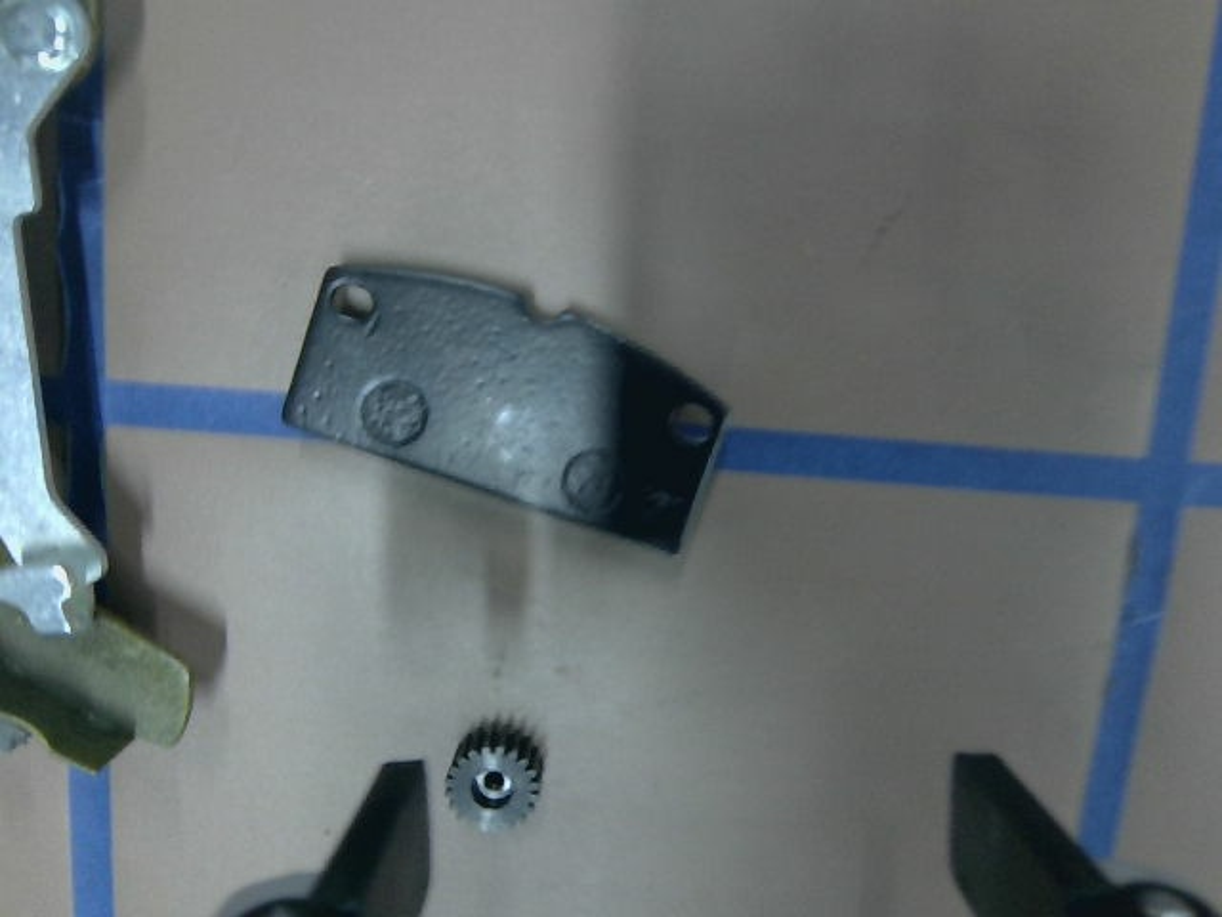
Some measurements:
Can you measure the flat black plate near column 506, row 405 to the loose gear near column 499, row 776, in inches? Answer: Estimated: 3.6 inches.
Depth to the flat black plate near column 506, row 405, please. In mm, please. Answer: 187 millimetres, roughly.
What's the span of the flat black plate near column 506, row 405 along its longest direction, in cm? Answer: around 8.9 centimetres
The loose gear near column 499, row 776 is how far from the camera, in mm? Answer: 211 millimetres from the camera.
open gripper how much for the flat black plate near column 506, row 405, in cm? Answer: 4.0 centimetres or so.
